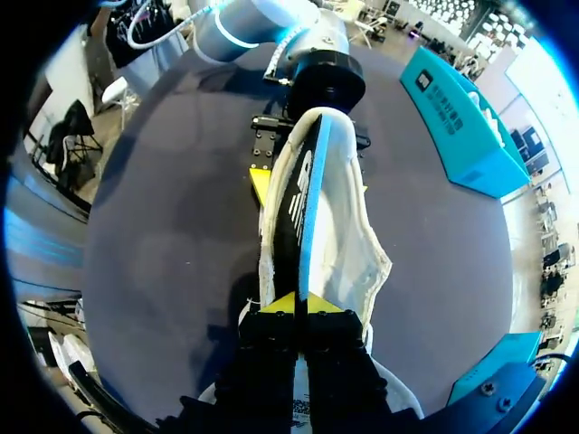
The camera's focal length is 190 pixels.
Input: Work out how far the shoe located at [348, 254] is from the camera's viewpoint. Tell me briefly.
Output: 13.6 cm, roughly.
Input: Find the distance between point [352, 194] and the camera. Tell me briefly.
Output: Close to 13.5 cm.
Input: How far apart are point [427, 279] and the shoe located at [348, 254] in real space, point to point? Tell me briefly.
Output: Close to 17.5 cm.
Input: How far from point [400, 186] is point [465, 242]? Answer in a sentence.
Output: I'd say 17.8 cm.
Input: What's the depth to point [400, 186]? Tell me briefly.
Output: Somewhere near 25.6 cm.
